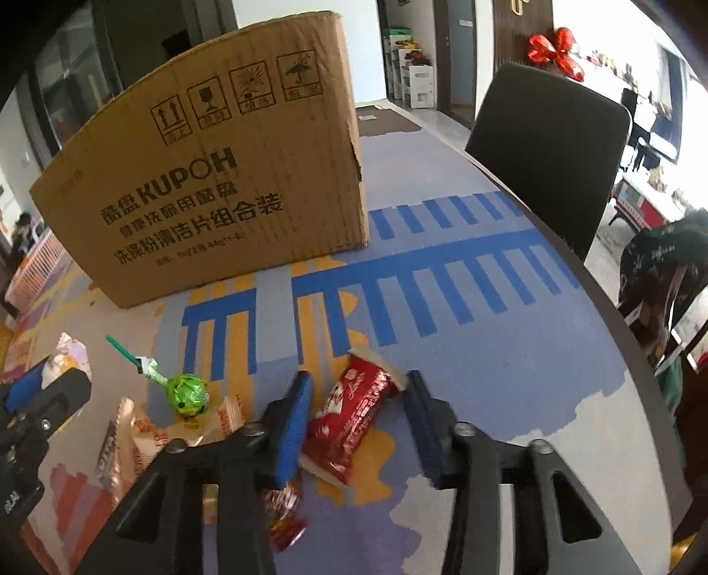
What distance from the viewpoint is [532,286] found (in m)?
0.150

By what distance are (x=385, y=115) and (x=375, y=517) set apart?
510 millimetres

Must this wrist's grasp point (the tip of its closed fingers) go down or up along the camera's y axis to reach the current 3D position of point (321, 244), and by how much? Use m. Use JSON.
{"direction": "up", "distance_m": 0.075}

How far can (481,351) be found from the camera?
131 millimetres

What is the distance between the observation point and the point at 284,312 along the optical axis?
16.0 centimetres

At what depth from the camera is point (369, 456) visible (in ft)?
0.356

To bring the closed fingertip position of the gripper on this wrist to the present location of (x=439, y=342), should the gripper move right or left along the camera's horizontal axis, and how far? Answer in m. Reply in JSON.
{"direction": "right", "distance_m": 0.042}

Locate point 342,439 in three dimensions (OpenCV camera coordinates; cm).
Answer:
(-0.6, 5.4, 10.0)

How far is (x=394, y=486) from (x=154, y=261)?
199 mm

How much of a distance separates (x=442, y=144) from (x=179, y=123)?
29.3 centimetres

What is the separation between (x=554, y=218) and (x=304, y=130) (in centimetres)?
55.3

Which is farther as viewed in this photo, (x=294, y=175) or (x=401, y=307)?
(x=401, y=307)

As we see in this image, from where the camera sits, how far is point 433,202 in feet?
0.686

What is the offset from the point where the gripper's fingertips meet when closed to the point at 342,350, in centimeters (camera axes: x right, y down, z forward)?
(-0.9, -1.2, 1.3)

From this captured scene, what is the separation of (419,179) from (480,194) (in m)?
0.059

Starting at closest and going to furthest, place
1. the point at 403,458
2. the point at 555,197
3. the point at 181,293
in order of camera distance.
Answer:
the point at 403,458 < the point at 181,293 < the point at 555,197

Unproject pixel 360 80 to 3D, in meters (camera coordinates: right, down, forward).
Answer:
(0.011, -1.033, 0.945)

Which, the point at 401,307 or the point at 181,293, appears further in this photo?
the point at 181,293

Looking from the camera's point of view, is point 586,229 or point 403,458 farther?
point 586,229

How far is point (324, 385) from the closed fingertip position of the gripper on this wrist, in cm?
1.8

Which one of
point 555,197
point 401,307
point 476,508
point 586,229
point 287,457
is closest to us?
point 476,508

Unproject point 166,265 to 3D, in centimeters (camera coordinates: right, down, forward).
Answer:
(-13.5, -2.7, 15.6)

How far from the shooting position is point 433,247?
17.8 centimetres

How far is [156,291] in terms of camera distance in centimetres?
17.4

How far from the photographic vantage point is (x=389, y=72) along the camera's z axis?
2.765 metres

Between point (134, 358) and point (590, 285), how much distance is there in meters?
0.295

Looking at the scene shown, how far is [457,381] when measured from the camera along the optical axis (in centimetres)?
12.4
